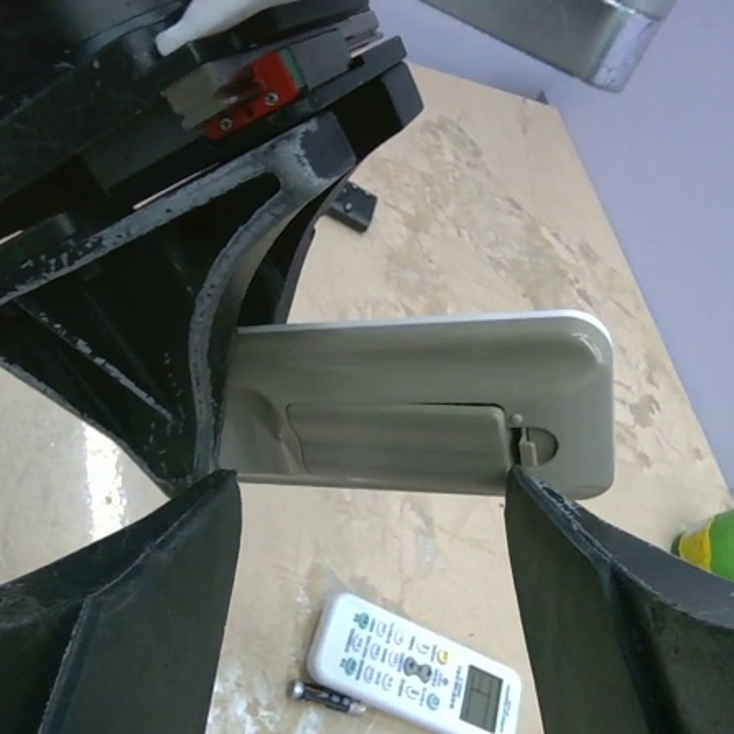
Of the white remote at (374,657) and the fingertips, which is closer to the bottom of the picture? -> The white remote at (374,657).
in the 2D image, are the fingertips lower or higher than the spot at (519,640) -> Higher.
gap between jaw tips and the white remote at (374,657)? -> About 23.1 cm.
